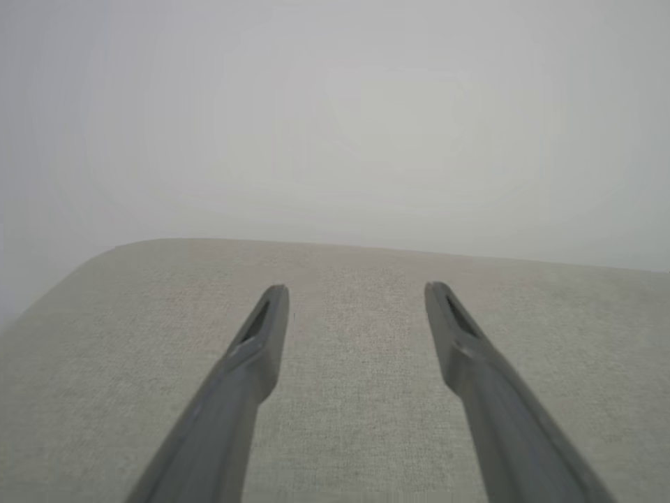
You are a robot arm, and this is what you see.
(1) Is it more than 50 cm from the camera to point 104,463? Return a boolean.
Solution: False
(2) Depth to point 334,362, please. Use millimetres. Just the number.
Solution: 276
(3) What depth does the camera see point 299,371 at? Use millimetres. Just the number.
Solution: 269
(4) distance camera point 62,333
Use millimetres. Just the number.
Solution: 313
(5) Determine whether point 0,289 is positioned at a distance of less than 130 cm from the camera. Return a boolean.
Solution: True
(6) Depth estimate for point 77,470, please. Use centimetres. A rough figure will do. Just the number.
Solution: 21
